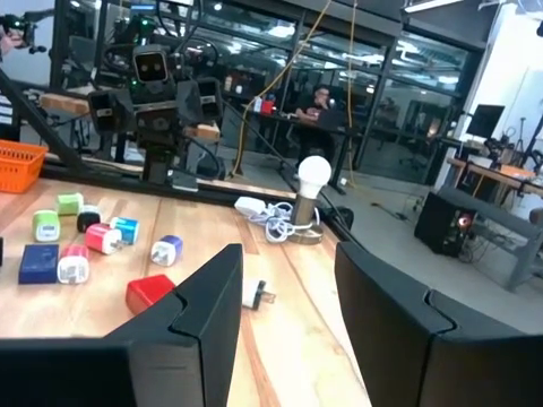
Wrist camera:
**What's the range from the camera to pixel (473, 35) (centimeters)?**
427.9

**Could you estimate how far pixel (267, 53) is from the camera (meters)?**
3.968

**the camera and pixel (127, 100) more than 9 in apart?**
Yes

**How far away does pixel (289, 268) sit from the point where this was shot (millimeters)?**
561

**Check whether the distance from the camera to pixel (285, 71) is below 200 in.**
Yes

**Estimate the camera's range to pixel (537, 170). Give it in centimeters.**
292.4

